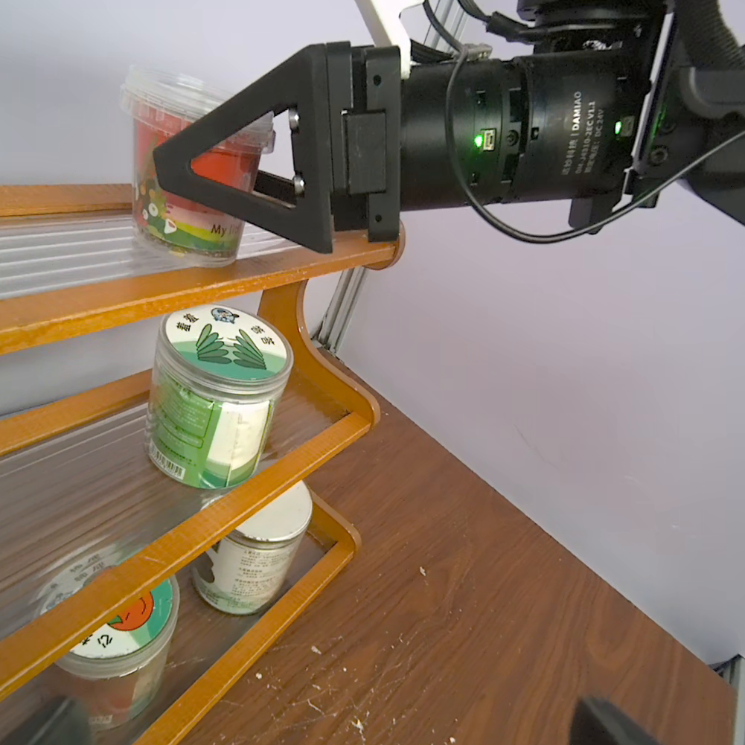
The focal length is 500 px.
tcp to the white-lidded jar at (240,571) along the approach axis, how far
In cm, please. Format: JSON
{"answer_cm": 23.9}
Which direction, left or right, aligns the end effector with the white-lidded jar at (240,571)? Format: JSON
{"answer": "left"}
